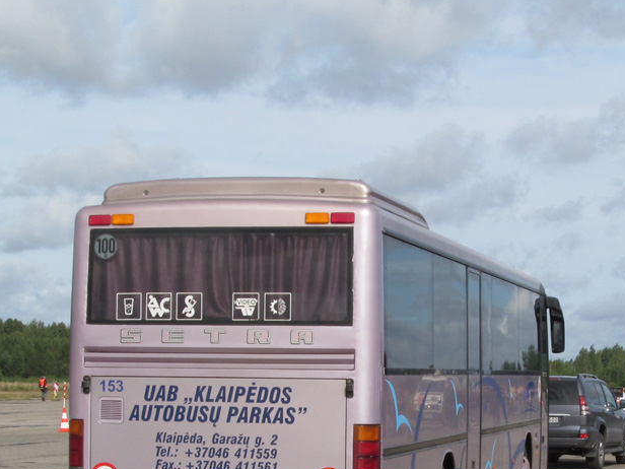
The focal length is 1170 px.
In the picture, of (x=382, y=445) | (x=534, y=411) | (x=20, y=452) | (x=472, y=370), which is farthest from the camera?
(x=20, y=452)

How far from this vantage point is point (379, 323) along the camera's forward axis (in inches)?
353

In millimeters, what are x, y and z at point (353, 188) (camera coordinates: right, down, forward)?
(325, -364, 9292)

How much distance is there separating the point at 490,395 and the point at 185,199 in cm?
527

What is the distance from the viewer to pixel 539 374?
1670 centimetres

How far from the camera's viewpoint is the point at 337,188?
932cm

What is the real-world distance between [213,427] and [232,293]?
1.05 meters

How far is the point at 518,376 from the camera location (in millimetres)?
15020

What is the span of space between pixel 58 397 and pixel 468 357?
65.9 m

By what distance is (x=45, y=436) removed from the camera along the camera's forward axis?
1247 inches

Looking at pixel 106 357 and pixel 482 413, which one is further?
pixel 482 413

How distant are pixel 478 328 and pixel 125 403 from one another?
486cm

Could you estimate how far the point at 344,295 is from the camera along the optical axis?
8919mm

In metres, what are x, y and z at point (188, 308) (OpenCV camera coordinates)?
(-0.98, 0.58, 9.17)

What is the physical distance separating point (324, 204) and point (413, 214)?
2.30 m

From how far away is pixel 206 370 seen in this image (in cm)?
909

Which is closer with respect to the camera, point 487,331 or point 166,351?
point 166,351

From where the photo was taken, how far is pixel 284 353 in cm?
896

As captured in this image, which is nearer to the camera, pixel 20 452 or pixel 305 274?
pixel 305 274

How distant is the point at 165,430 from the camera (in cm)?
911

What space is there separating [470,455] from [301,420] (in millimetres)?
3736

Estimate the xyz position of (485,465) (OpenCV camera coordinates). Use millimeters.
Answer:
(1918, 2558, 12849)

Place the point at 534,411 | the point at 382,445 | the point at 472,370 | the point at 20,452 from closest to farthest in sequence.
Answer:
the point at 382,445 → the point at 472,370 → the point at 534,411 → the point at 20,452
